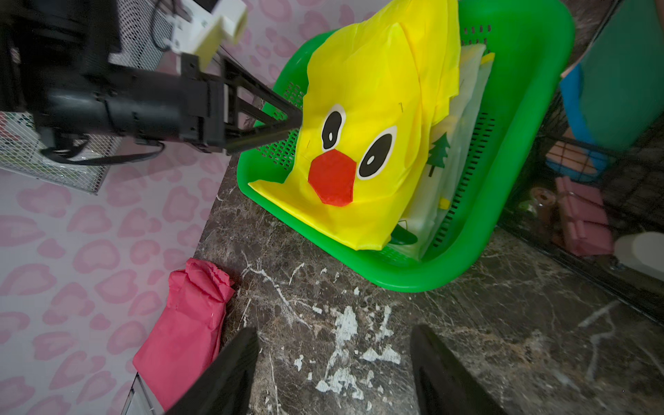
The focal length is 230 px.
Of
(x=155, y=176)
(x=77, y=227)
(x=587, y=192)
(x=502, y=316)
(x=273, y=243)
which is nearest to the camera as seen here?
(x=587, y=192)

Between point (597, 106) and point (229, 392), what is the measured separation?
272 mm

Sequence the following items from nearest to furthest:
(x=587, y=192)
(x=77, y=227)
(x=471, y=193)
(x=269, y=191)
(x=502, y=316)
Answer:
(x=587, y=192) → (x=502, y=316) → (x=471, y=193) → (x=269, y=191) → (x=77, y=227)

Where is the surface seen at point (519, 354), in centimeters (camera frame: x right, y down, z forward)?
(16.5, 11.9, 20.1)

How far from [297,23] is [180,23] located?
335mm

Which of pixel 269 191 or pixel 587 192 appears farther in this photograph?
pixel 269 191

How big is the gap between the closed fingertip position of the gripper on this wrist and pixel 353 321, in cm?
22.0

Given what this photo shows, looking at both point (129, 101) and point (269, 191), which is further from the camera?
point (269, 191)

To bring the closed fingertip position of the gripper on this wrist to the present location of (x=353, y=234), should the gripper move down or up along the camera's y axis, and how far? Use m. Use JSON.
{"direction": "up", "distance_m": 0.027}

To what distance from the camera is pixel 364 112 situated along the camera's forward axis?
0.28 metres

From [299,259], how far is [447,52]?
1.026 ft

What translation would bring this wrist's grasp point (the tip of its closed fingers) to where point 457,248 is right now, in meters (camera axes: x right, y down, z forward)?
(0.093, -0.023, 0.074)

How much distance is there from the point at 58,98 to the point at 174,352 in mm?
430

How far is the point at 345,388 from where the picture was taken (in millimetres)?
275

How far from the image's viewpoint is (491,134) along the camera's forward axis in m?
0.27

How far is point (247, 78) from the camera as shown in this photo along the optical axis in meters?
0.20

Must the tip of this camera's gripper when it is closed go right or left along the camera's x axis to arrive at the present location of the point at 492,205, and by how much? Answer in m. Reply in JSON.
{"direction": "right", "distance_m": 0.114}

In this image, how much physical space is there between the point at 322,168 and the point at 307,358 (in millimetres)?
240

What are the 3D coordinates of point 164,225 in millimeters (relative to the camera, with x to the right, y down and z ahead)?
(-414, 41, 584)

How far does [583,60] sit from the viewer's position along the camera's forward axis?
146mm

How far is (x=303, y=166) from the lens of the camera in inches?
13.59

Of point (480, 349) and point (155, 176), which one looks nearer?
point (480, 349)

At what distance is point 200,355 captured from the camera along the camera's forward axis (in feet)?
1.30

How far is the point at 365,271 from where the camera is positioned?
0.20 metres

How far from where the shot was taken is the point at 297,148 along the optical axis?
371 mm

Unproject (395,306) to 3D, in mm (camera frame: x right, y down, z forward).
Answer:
(78, 108, 273)

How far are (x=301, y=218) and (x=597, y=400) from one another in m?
0.27
